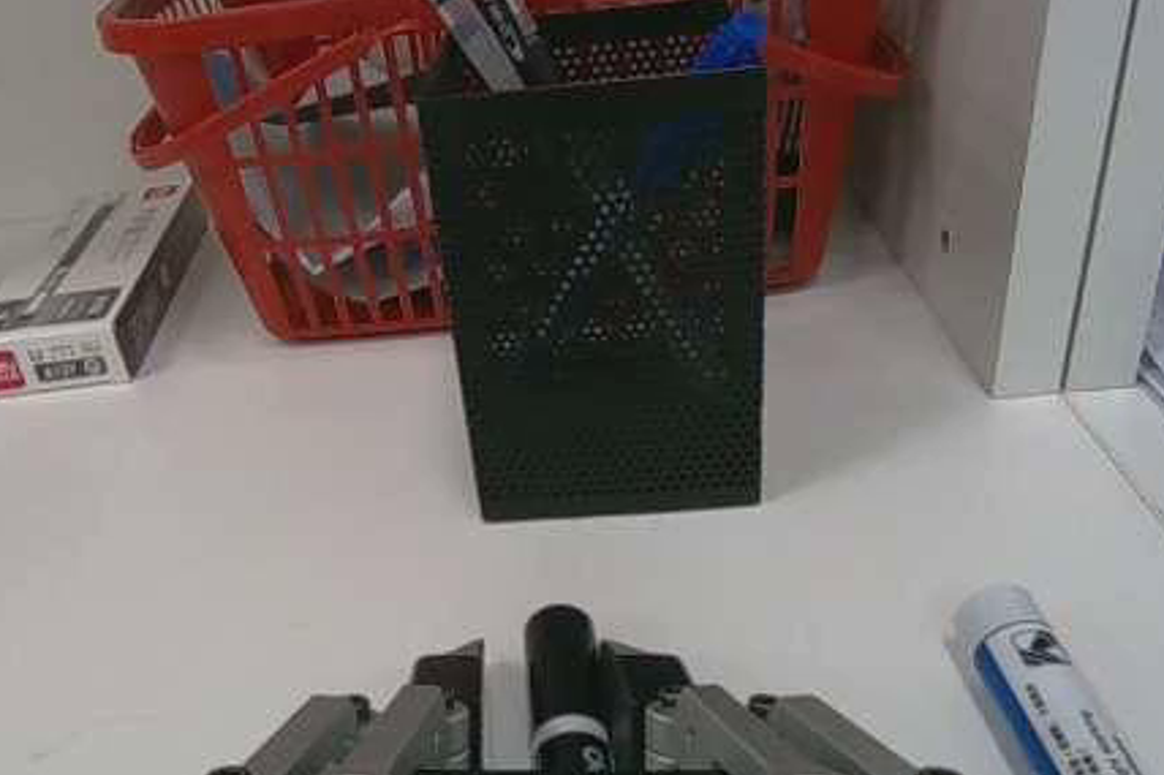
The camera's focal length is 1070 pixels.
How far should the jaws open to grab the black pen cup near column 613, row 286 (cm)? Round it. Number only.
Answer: 7
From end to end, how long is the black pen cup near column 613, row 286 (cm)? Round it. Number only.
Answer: 13
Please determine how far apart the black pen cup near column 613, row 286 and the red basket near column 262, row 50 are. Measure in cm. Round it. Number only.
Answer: 14
